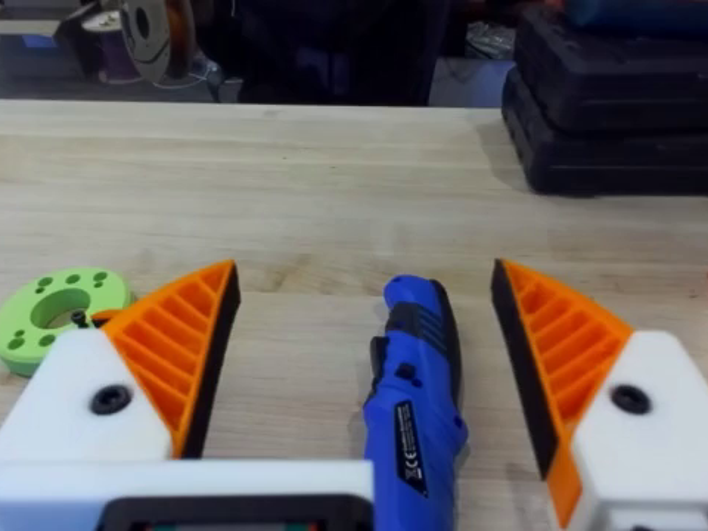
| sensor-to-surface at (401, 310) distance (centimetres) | 34 |
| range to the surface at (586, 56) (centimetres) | 42 |
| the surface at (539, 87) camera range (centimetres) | 48 |
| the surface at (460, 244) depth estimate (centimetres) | 44 |
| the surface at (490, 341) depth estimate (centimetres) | 37 |
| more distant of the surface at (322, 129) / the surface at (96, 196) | surface at (322, 129) |
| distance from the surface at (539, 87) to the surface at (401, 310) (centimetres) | 27 |
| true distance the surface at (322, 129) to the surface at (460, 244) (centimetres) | 24 |
